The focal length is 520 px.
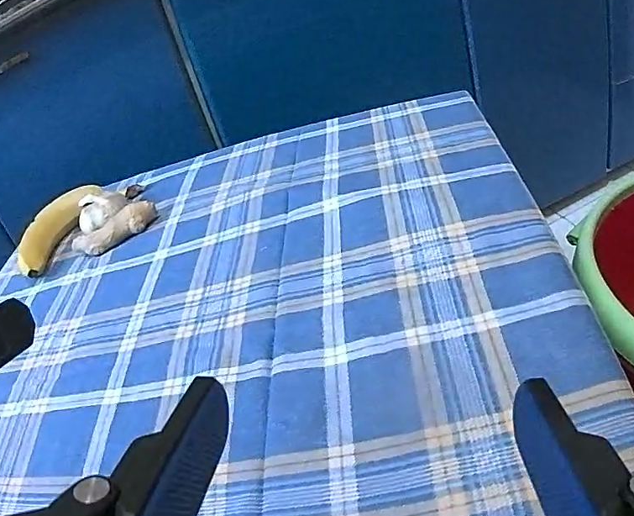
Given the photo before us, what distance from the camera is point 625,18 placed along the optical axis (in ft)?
2.964

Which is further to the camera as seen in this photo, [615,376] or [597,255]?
[597,255]

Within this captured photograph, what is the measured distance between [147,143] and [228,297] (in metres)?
0.476

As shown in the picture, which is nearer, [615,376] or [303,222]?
[615,376]

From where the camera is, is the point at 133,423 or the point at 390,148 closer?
the point at 133,423

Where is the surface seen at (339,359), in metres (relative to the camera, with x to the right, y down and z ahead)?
(0.012, 0.057, 0.286)

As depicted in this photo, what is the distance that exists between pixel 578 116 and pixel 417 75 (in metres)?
0.440

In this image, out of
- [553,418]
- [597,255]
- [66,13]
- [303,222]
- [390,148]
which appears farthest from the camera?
[66,13]

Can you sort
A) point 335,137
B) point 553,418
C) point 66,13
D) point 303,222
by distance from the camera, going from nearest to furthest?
point 553,418
point 303,222
point 335,137
point 66,13

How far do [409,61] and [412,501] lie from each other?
758mm

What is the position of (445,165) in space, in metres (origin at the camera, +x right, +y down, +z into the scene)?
(0.104, -0.076, 0.408)

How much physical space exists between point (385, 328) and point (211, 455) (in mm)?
197

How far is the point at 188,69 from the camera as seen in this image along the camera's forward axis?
721mm

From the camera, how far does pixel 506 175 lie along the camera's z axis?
375 mm

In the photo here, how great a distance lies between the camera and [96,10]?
616 mm

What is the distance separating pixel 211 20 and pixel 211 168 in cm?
29.0

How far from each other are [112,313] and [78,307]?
1.95 inches

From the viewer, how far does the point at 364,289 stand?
0.324m

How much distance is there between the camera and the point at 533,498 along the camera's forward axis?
18.8cm

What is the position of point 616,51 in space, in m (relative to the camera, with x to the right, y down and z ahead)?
(0.660, -0.466, 0.944)

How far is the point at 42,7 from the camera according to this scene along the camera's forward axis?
0.578m

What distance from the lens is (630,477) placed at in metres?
0.071

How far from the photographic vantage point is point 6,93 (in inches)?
24.59
